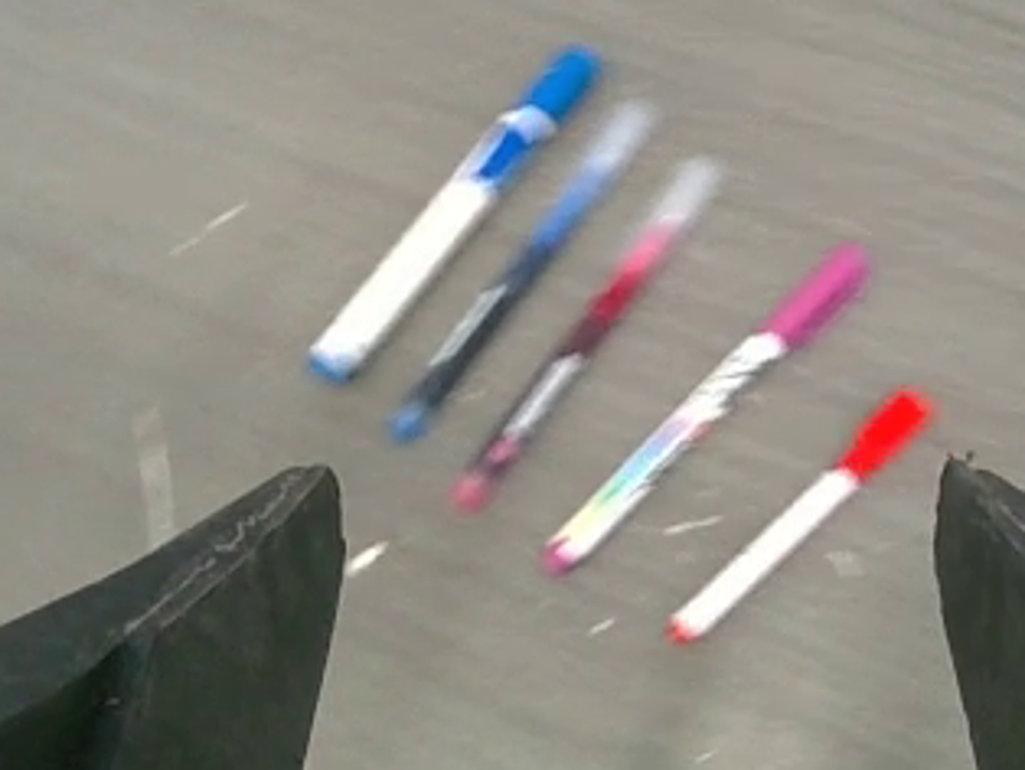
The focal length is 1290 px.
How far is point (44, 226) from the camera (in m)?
0.469
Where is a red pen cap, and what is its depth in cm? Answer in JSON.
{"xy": [905, 409], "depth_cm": 39.3}
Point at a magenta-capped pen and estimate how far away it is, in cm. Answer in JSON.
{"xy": [834, 285], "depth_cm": 41.3}
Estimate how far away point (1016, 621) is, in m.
0.117
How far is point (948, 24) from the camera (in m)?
0.454
